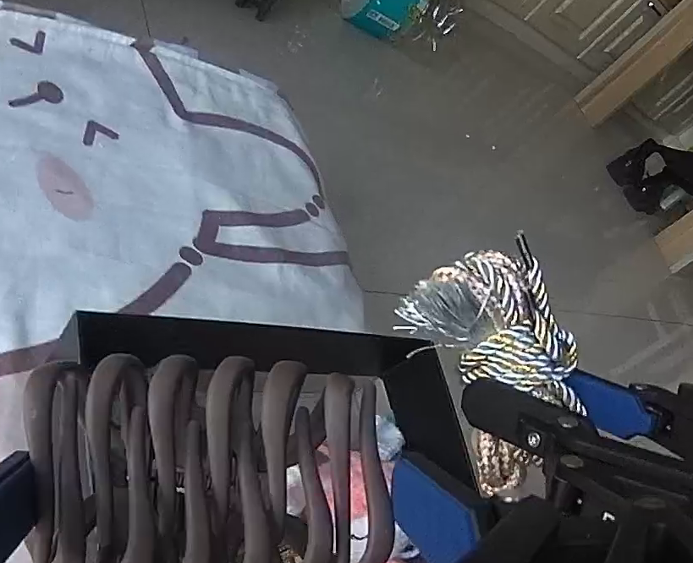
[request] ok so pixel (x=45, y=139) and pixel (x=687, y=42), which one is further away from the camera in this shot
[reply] Pixel (x=687, y=42).
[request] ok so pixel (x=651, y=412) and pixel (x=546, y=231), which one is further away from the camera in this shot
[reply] Pixel (x=546, y=231).
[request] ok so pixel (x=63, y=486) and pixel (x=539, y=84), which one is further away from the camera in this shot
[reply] Pixel (x=539, y=84).
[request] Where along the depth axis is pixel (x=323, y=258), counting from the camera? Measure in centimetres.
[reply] Around 43.7 centimetres.
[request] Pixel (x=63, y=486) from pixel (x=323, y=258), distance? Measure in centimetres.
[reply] Around 32.8 centimetres.
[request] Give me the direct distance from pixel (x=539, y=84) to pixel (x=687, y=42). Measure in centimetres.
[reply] Around 51.8 centimetres.
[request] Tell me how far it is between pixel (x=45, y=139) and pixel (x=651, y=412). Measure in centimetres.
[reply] Around 34.2 centimetres.
